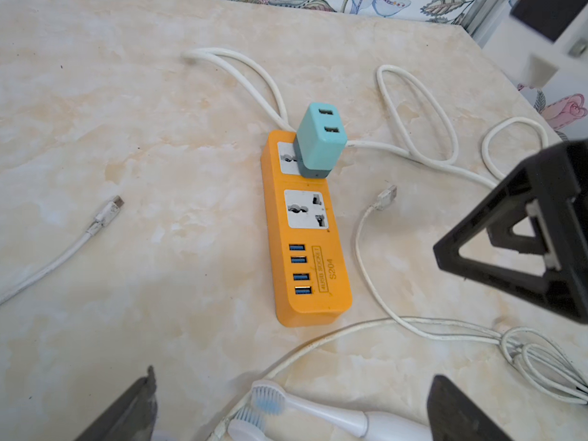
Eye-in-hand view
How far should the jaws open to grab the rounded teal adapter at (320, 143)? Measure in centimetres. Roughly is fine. 4 cm.
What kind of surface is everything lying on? A beige, marble-patterned surface
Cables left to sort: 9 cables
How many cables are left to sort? 9 cables
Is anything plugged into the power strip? Yes, a teal adapter is plugged into it.
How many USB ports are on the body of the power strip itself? There are four USB ports on the strip.
